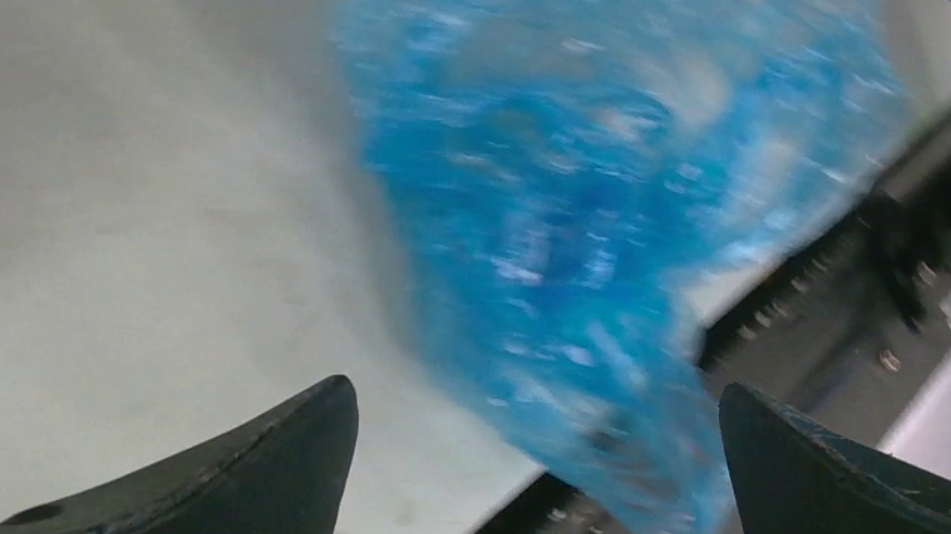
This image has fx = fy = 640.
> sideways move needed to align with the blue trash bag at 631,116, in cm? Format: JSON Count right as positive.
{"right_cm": 3.5}
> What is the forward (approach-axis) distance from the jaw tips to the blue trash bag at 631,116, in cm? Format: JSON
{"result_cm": 12.0}
